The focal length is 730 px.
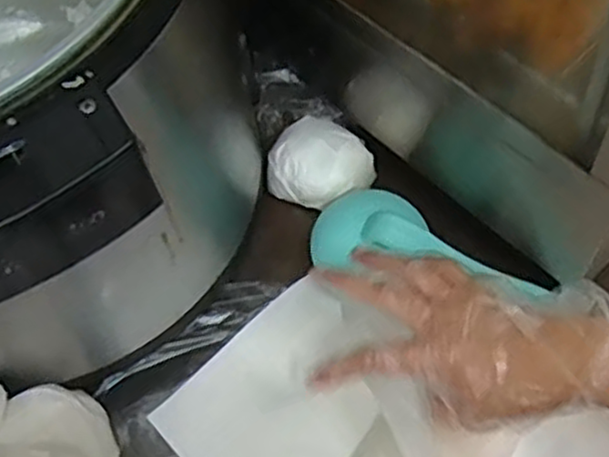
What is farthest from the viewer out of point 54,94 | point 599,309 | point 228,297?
point 228,297

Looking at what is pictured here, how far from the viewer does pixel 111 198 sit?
0.453 meters

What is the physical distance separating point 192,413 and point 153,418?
0.097 feet

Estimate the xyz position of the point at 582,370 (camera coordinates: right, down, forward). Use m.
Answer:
(0.154, 0.079, 0.400)

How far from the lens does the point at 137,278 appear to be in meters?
0.538

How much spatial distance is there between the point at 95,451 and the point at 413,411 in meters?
0.212

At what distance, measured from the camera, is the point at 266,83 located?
0.699 metres

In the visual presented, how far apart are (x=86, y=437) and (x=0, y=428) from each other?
0.172 ft

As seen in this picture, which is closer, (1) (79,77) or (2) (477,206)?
(1) (79,77)

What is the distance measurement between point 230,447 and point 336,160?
24.5 cm

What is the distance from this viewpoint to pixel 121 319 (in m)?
0.551

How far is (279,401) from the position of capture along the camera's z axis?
560mm

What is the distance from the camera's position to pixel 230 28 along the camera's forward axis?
55.6cm

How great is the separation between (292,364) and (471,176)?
0.689ft

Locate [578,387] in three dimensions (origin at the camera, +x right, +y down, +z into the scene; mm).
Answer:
(151, 88, 399)

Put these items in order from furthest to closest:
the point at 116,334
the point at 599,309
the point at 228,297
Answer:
the point at 228,297, the point at 116,334, the point at 599,309

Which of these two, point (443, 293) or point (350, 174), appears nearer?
point (443, 293)

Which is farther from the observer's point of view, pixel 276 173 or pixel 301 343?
pixel 276 173

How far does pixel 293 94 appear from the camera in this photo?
697mm

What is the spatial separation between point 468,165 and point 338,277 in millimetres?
189

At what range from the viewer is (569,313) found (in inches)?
16.87

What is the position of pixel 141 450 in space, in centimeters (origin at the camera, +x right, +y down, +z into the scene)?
(-12.4, 16.9, 56.5)

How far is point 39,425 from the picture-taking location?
0.469m
